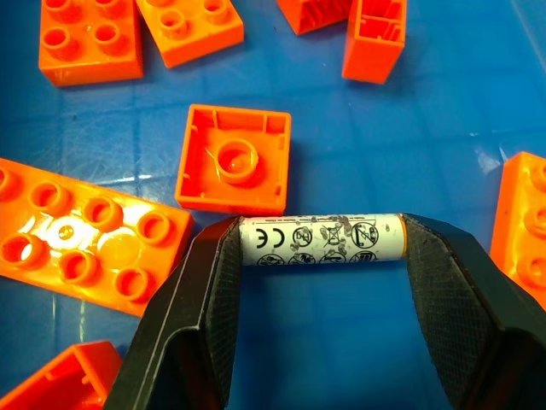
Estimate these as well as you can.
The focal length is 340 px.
How far off is the silver-grey battery @ (320, 242) from the surface at (276, 152) in centimetres? Digits only.
Answer:
3.3
Give me the range from the camera to the silver-grey battery @ (320, 242). Answer in centimetres. Digits only.
Answer:
9.5
For this image, determine the depth of the surface at (317, 97). Answer in centimetres. Digits only.
Answer:
12.5
Work out how far the surface at (132, 307) is from the camera's viewpoint. Answer in centimetres. Digits only.
Answer:
9.1
Tell me if the surface at (293, 364) is nearer to the camera than 4 cm.
Answer:
No
